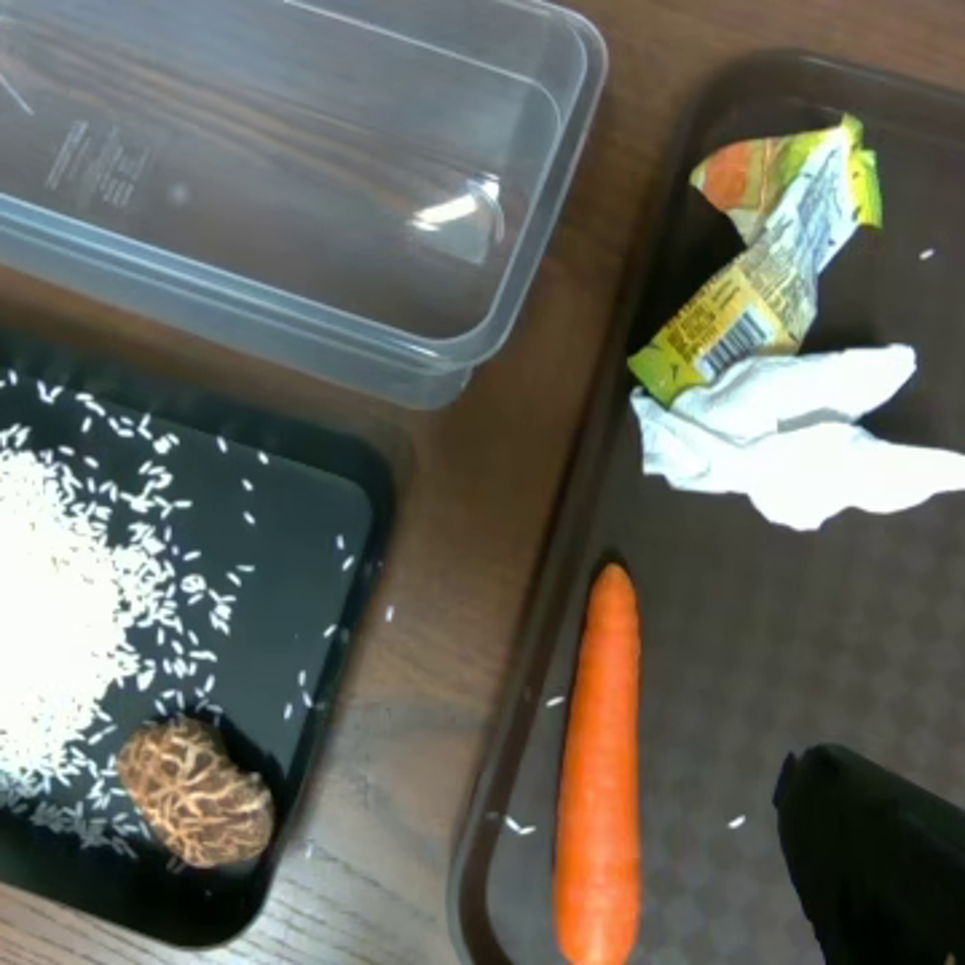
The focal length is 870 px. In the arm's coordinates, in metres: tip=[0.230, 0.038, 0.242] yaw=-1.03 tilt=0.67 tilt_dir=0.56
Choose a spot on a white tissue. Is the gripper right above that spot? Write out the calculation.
White tissue: pixel (754, 438)
Spot straight below the gripper: (381, 705)
Gap right in the picture ≈ 0.140 m
Gap up in the picture ≈ 0.099 m
Picture right, in the arm's axes = (cos(yaw), sin(yaw)) = (cos(-1.03), sin(-1.03)) = (0.515, -0.857)
Picture up, in the arm's axes = (-sin(yaw), cos(yaw)) = (0.857, 0.515)
Move = gap right × picture right + gap up × picture up = 0.140 × (0.515, -0.857) + 0.099 × (0.857, 0.515) = (0.157, -0.069) m
New position = tip + move = (0.230, 0.038) + (0.157, -0.069) = (0.387, -0.031) m
Length of the move = √(0.157² + (-0.069)²) = 0.171 m
Lined up (within 0.02 m)? 0.171 ≥ 0.02, so no
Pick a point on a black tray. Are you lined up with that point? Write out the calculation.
Black tray: pixel (944, 633)
Spot straight below the gripper: (381, 705)
Gap right in the picture ≈ 0.220 m
Gap up in the picture ≈ 0.028 m
Picture right, in the arm's axes = (cos(yaw), sin(yaw)) = (cos(-1.03), sin(-1.03)) = (0.515, -0.857)
Picture up, in the arm's axes = (-sin(yaw), cos(yaw)) = (0.857, 0.515)
Move = gap right × picture right + gap up × picture up = 0.220 × (0.515, -0.857) + 0.028 × (0.857, 0.515) = (0.137, -0.174) m
New position = tip + move = (0.230, 0.038) + (0.137, -0.174) = (0.367, -0.136) m
Length of the move = √(0.137² + (-0.174)²) = 0.221 m
Lined up (within 0.02 m)? 0.221 ≥ 0.02, so no
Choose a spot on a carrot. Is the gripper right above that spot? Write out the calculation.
Carrot: pixel (599, 875)
Spot straight below the gripper: (381, 705)
Gap right in the picture ≈ 0.076 m
Gap up in the picture ≈ -0.056 m
Picture right, in the arm's axes = (cos(yaw), sin(yaw)) = (cos(-1.03), sin(-1.03)) = (0.515, -0.857)
Picture up, in the arm's axes = (-sin(yaw), cos(yaw)) = (0.857, 0.515)
Move = gap right × picture right + gap up × picture up = 0.076 × (0.515, -0.857) + (-0.056) × (0.857, 0.515) = (-0.009, -0.094) m
New position = tip + move = (0.230, 0.038) + (-0.009, -0.094) = (0.221, -0.056) m
Length of the move = √((-0.009)² + (-0.094)²) = 0.094 m
Lined up (within 0.02 m)? 0.094 ≥ 0.02, so no
